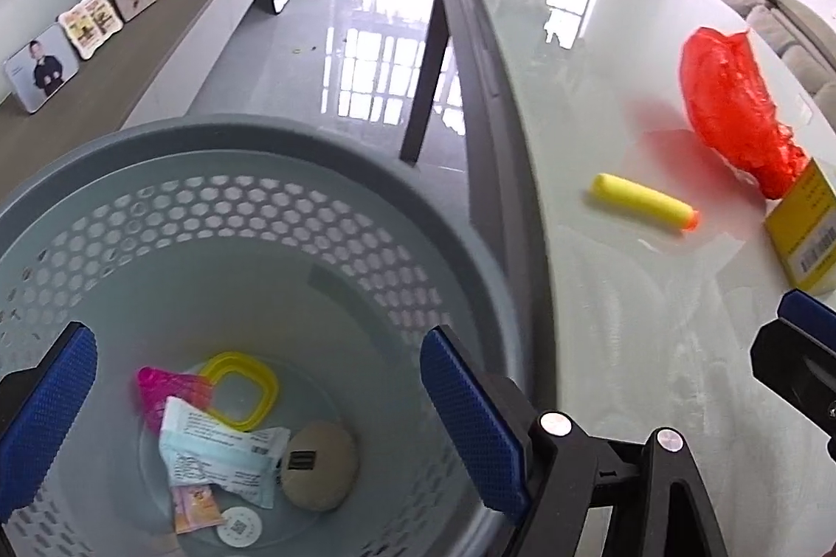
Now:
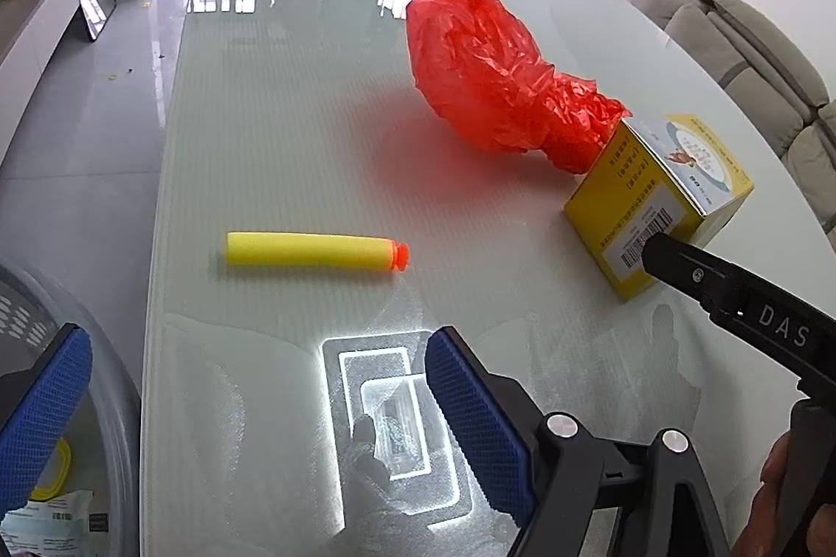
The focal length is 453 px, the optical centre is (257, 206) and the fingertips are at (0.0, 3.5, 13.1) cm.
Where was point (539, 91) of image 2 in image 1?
[770, 123]
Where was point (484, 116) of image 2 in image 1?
[741, 132]
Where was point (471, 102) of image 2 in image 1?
[733, 120]
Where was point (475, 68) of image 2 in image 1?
[739, 95]
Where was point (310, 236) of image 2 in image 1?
[647, 189]
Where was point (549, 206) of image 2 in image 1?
[756, 218]
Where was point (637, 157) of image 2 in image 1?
[820, 186]
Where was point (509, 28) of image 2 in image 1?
[755, 72]
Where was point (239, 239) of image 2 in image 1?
[608, 179]
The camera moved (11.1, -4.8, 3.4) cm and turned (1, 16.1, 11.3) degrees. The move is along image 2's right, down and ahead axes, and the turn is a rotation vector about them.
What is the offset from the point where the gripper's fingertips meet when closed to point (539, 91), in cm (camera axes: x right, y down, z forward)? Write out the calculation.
In image 1: (770, 123)
Lens distortion: too large to triangulate
Estimated depth: about 16.4 cm
Right of the camera: about 12.2 cm
Down from the camera: about -5.0 cm
Offset = (right, down, depth) - fingertips = (12.2, -5.0, 16.4) - (0.0, 3.5, 13.1) = (12.2, -8.5, 3.3) cm
Between the fingers? no
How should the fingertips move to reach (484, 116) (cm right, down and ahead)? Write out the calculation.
In image 1: (741, 132)
Lens distortion: too large to triangulate
Estimated depth: about 17.2 cm
Right of the camera: about 9.6 cm
Down from the camera: about -3.8 cm
Offset = (right, down, depth) - fingertips = (9.6, -3.8, 17.2) - (0.0, 3.5, 13.1) = (9.6, -7.3, 4.1) cm
Between the fingers? no
